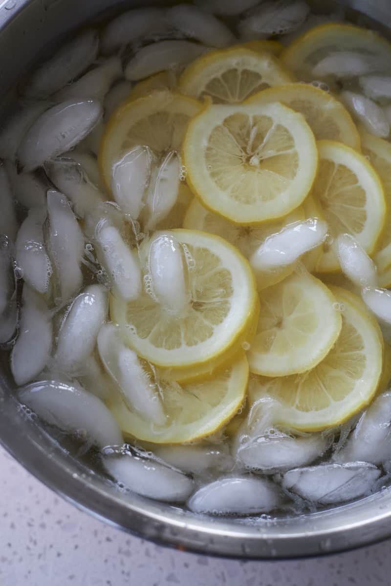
The camera sees the lemon slice at (326,379) at a depth of 335 millimetres.
Measured from the camera, the ice cube at (65,245) is 333 millimetres away.
The submerged ice cube at (129,375) has a depth from the camera of 323 millimetres.
The distance between the lens and the surface at (165,52) is 365 millimetres.
